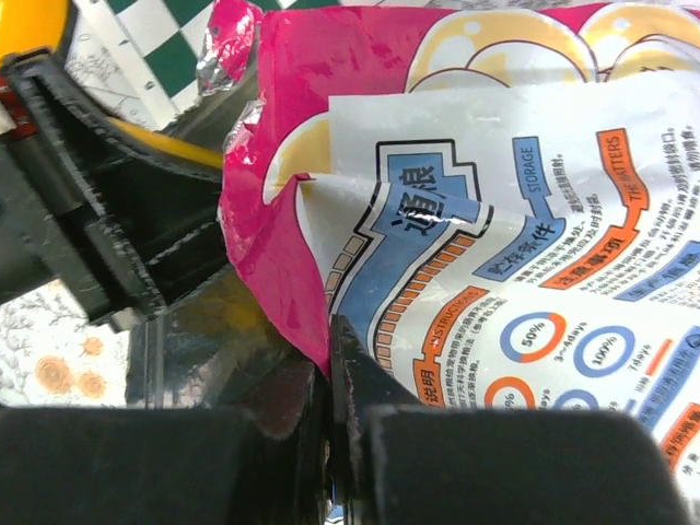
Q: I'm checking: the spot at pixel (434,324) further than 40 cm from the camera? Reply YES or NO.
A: NO.
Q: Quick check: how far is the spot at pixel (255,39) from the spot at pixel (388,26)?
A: They're about 4.5 cm apart.
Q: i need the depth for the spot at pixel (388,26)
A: Somewhere near 16.0 cm.
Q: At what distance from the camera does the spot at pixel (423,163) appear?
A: Looks like 14.5 cm.
